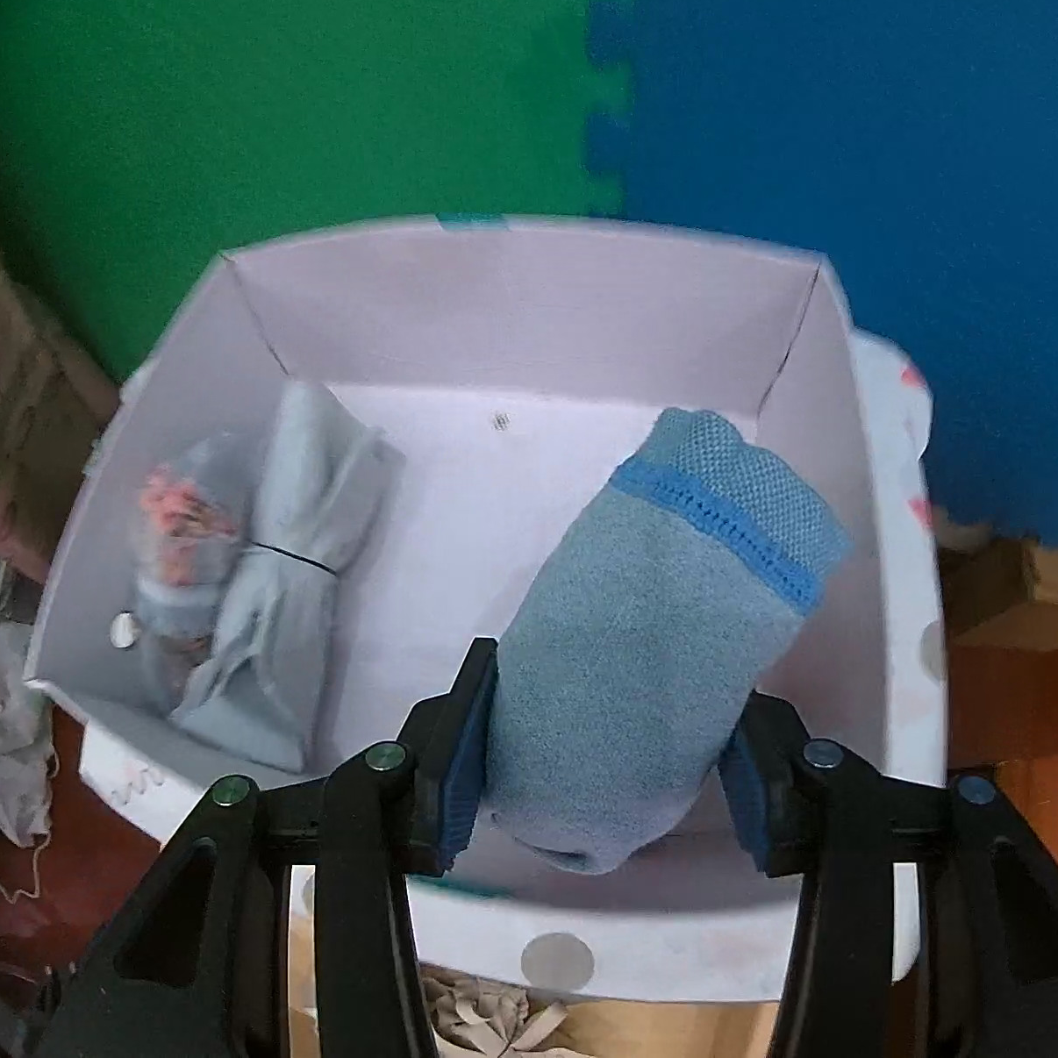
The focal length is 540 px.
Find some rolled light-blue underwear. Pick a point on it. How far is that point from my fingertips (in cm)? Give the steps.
Where the fingertips would meet: pixel (605, 663), depth ≈ 12.9 cm
Rolled light-blue underwear: pixel (655, 619), depth ≈ 8.8 cm
Forward = object depth − fingertip depth = 8.8 − 12.9 = -4.1 cm
Right of the fingertips ≈ 0.8 cm
Down from the fingertips ≈ -1.9 cm
Total distance = √(forward² + right² + down²) = √((-4.1)² + 0.8² + (-1.9)²) = 4.6 cm
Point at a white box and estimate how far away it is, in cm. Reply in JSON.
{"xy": [515, 287], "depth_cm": 23.3}
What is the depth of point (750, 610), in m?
0.088
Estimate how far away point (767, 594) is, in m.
0.088
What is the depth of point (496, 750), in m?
0.089
